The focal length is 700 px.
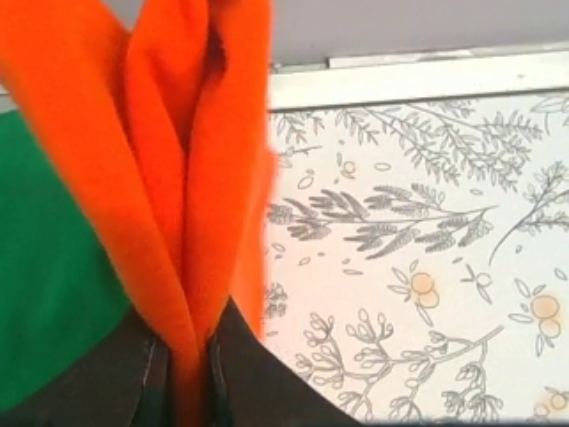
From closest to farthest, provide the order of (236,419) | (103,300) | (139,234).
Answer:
(236,419), (139,234), (103,300)

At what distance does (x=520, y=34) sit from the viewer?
37.6 centimetres

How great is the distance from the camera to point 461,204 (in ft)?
1.172

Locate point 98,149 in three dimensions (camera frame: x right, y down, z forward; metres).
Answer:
(-0.029, -0.010, 0.107)

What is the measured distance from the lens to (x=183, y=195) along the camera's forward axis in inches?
4.60

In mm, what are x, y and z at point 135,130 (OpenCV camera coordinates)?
(-25, -14, 114)

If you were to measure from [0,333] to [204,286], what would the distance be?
8.27 inches

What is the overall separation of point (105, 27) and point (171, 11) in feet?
0.039

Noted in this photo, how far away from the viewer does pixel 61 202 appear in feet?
0.985

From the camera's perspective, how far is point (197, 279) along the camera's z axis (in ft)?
0.359

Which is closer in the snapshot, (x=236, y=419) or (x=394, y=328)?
(x=236, y=419)

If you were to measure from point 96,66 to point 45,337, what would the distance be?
201 mm

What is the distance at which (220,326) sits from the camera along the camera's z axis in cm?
11.2

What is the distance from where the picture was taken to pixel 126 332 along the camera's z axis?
107 mm

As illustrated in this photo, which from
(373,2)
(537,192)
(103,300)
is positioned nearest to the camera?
(103,300)

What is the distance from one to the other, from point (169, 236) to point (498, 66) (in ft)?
1.011

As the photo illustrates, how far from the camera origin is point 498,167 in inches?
14.28

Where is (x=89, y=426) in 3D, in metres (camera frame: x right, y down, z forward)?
(-0.020, 0.022, 0.071)

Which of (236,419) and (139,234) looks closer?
(236,419)

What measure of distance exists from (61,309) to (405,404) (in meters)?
0.164

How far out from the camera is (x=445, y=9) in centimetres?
34.5

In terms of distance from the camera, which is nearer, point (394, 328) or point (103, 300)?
point (103, 300)

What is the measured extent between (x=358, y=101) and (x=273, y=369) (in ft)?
0.957
